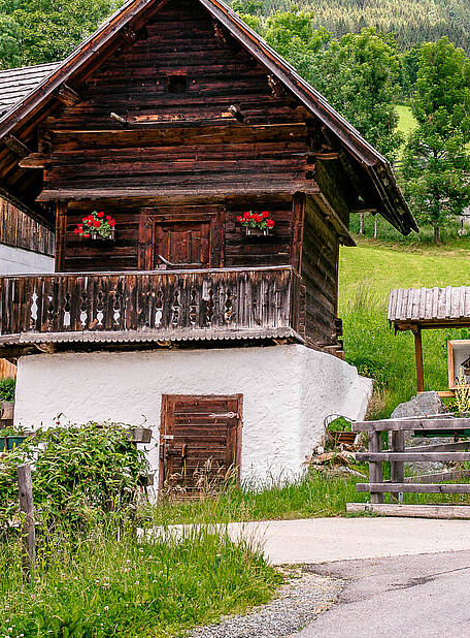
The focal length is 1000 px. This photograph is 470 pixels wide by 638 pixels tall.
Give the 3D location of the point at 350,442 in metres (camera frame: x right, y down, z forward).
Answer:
(2.19, 2.33, 18.74)

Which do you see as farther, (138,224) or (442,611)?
(138,224)

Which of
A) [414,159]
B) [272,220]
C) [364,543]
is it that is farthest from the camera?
[414,159]

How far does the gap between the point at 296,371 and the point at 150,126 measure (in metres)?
5.40

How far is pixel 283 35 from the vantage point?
187ft

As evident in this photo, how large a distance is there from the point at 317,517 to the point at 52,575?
7.09 meters

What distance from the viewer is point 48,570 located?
7798 millimetres

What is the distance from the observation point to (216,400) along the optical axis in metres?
17.4

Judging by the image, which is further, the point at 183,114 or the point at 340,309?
the point at 340,309

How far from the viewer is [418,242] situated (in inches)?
1828

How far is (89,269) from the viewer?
19.0 metres

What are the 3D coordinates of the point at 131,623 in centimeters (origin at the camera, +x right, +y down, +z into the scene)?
(-72, 211, 695)

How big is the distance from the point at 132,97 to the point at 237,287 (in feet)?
15.2

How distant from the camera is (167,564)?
801 cm

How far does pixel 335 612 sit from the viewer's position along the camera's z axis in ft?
24.8

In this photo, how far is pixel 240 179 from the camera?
1830 centimetres

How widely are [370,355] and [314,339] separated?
225 inches

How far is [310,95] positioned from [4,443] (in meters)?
7.85

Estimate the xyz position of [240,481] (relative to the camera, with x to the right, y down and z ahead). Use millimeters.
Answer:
(99, 2797, 17170)

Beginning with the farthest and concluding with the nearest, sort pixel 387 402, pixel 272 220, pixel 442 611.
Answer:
1. pixel 387 402
2. pixel 272 220
3. pixel 442 611

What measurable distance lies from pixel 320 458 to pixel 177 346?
126 inches

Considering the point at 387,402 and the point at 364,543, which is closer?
the point at 364,543

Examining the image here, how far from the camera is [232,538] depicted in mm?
10703
